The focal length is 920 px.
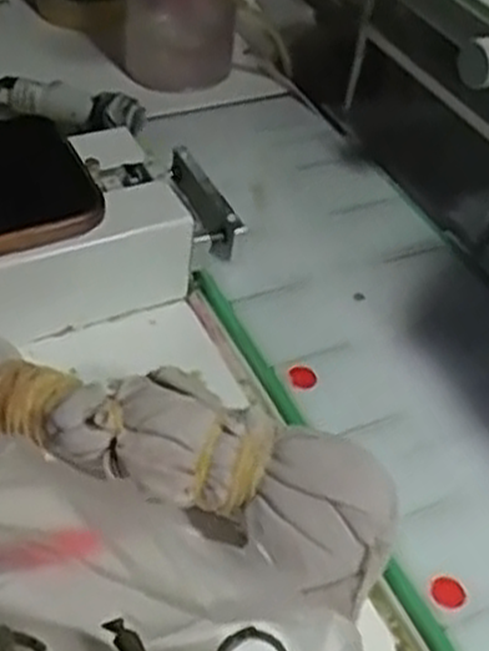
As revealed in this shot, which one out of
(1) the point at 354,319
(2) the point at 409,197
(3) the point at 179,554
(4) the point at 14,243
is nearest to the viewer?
(3) the point at 179,554

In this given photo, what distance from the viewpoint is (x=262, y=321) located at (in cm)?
38.0

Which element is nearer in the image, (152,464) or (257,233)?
(152,464)

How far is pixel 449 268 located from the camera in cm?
42.2

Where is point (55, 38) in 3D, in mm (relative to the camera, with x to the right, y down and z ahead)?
(-118, -180, 559)

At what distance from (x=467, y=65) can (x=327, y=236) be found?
0.335 ft

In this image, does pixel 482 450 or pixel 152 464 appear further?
pixel 482 450

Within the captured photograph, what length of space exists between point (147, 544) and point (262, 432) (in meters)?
0.050

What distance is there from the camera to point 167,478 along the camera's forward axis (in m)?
0.296

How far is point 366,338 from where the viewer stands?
384mm

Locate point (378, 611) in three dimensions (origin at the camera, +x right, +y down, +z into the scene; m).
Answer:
(0.043, 0.091, 0.308)

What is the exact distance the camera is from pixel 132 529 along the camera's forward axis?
0.974ft

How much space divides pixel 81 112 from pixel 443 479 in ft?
0.802

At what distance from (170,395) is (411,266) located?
0.513ft

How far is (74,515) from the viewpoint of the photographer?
0.298m

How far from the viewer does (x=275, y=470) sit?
29.5 centimetres

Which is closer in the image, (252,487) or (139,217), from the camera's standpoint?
(252,487)

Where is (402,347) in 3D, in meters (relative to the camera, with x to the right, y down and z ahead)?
(0.064, 0.009, 0.383)

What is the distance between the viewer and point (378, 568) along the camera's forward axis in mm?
302

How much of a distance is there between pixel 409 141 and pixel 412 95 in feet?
0.144

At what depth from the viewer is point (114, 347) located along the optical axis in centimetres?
38.5

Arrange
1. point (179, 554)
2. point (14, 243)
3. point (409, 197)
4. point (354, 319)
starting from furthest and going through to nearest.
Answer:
1. point (409, 197)
2. point (354, 319)
3. point (14, 243)
4. point (179, 554)

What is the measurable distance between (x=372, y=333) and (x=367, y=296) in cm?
2.1
